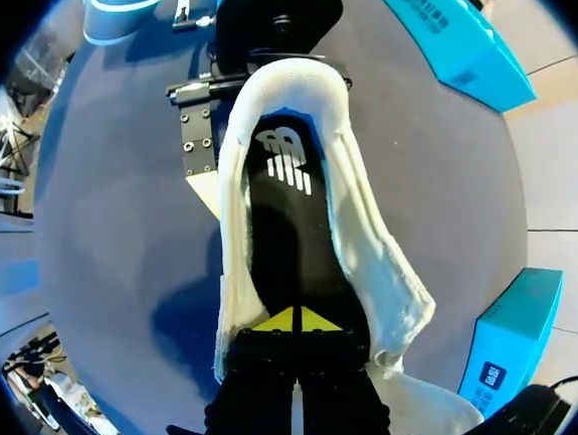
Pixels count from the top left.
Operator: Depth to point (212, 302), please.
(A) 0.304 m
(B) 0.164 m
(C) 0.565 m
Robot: (B) 0.164 m
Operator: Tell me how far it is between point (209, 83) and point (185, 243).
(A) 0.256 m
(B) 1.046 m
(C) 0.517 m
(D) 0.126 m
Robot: (D) 0.126 m
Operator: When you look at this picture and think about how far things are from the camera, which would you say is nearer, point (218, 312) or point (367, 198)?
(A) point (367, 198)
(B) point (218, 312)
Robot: (A) point (367, 198)
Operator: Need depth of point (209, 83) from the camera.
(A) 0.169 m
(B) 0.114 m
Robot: (B) 0.114 m
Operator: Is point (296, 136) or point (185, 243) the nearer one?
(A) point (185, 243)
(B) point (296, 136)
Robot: (B) point (296, 136)
